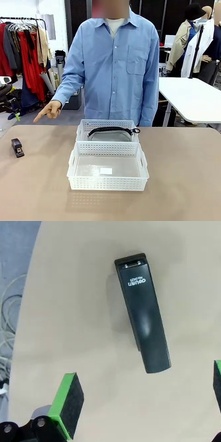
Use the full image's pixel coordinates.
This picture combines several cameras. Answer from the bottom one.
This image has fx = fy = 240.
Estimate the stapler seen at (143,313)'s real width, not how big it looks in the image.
That'd be about 1.1 inches.
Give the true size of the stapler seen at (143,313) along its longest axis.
It's 4.7 inches long.
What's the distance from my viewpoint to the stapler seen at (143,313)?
The depth is 8.7 inches.
